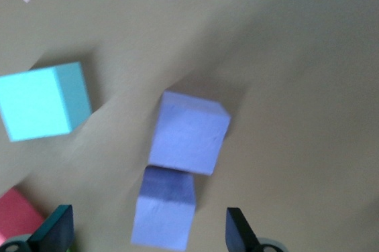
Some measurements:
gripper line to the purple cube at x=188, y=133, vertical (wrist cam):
up by 5 centimetres
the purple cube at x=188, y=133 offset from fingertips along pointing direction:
8 centimetres
